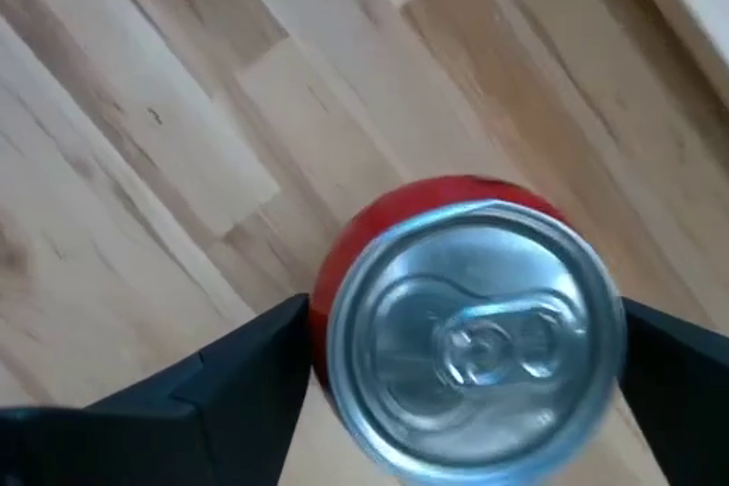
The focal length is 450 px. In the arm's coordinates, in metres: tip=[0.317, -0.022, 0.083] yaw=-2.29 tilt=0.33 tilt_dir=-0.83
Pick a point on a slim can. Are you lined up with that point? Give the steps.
Slim can: pixel (469, 327)
Where the gripper would land: (470, 313)
Error right in the image: about -0.003 m
Error up in the image: about 0.002 m
Image right, in the arm's axes = (cos(yaw), sin(yaw)) = (cos(-2.29), sin(-2.29)) = (-0.659, -0.752)
Image up, in the arm's axes = (-sin(yaw), cos(yaw)) = (0.752, -0.659)
Move = error right * image right + error up * image up = -0.003 * (-0.659, -0.752) + 0.002 * (0.752, -0.659) = (0.003, 0.001) m
Goal = tip + move = (0.317, -0.022) + (0.003, 0.001) = (0.320, -0.021) m
Distance to move = sqrt(0.003^2 + 0.001^2) = 0.003 m
Lined up (within 0.02 m)? 0.003 < 0.02, so yes
